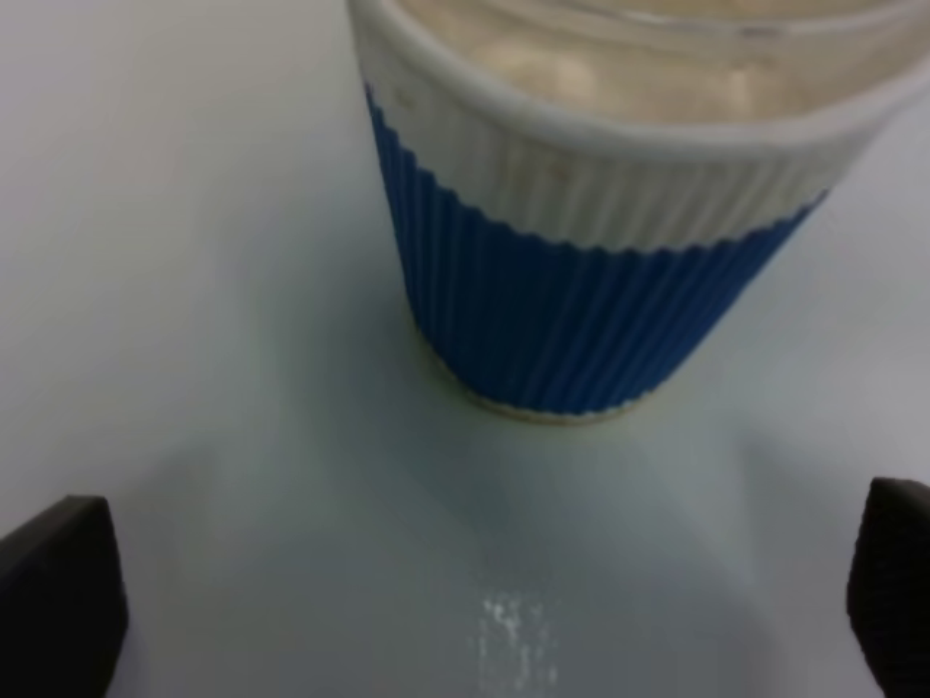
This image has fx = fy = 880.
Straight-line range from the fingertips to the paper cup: 4.5 cm.
